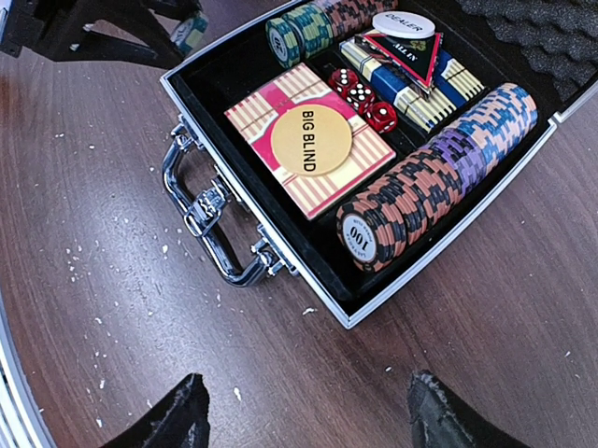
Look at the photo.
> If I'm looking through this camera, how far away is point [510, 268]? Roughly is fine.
approximately 18 centimeters
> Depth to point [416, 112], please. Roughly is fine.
approximately 19 centimeters
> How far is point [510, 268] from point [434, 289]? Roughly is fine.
approximately 6 centimeters
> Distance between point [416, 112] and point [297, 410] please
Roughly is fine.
approximately 20 centimeters
